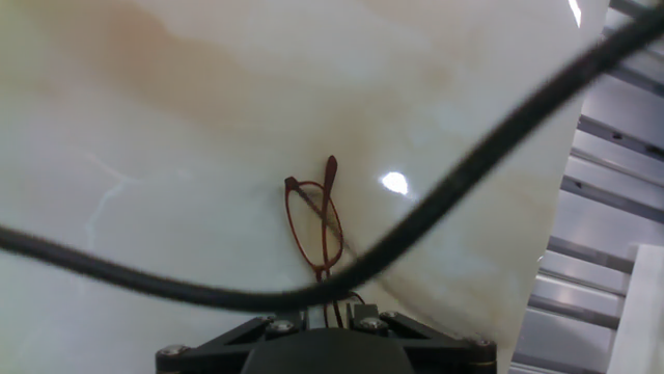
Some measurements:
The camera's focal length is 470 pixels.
is the spot at pixel x=70, y=37 more distant from the lens than the spot at pixel x=470, y=350
(A) Yes
(B) No
Answer: A
Would the spot at pixel x=363, y=143 be more than 100 millimeters from the camera in this shot?
(A) Yes
(B) No
Answer: A
i need the depth for the spot at pixel x=324, y=71
(A) 123 millimeters
(B) 255 millimeters
Answer: B
depth check: the spot at pixel x=448, y=81 vs the spot at pixel x=23, y=158, which is farther
(A) the spot at pixel x=23, y=158
(B) the spot at pixel x=448, y=81
Answer: B
